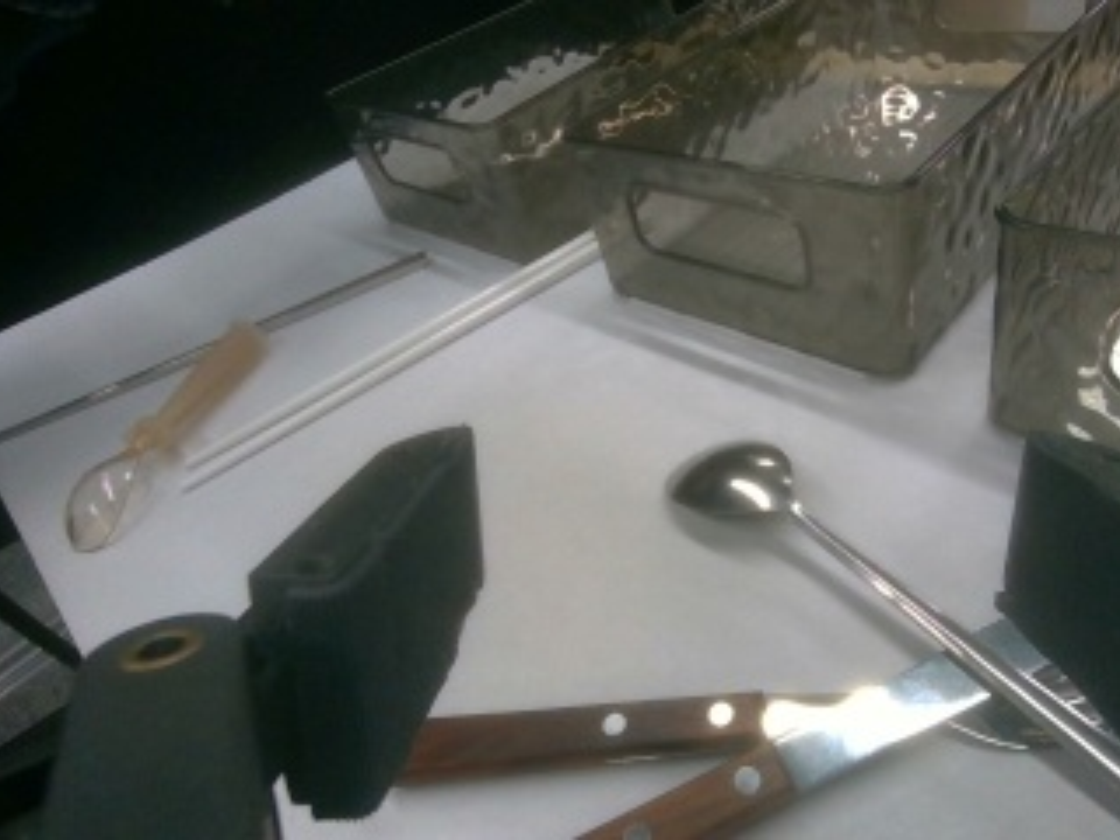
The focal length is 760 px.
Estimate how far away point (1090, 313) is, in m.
0.198
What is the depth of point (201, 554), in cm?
28.0
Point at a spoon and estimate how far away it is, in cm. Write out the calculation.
Position in the image: (110, 488)
Opposite edges: (70, 543), (242, 327)
Size in the image = √((242 − 70)² + (543 − 327)²) = 276 px
Actual size ≈ 12.5 cm
Depth = focal length × actual size / size in the image = 760 × 12.5 / 276 = 34.4 cm
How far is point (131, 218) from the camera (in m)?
0.766
